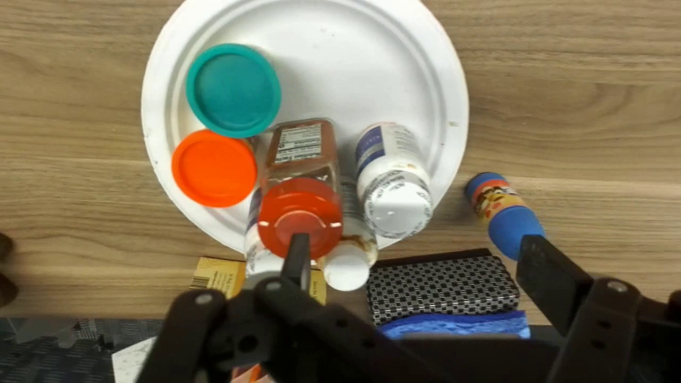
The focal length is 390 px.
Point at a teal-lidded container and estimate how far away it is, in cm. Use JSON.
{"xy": [232, 80], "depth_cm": 21.2}
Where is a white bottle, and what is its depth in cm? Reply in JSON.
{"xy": [393, 180], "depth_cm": 21.6}
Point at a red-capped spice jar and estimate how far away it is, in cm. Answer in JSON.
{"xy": [301, 208], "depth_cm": 19.3}
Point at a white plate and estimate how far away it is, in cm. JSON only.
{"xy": [363, 55], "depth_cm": 25.6}
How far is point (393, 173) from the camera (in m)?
0.22
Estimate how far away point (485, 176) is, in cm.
30.3
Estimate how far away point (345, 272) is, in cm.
23.2
